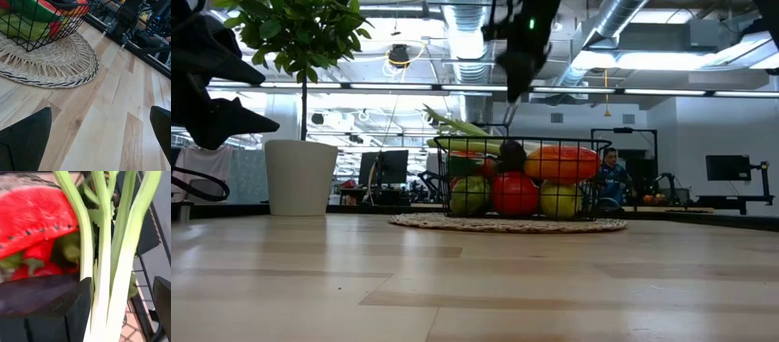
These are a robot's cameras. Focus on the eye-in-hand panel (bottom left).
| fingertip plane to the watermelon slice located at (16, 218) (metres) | 0.081 |
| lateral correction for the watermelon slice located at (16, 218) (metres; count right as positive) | -0.113 |
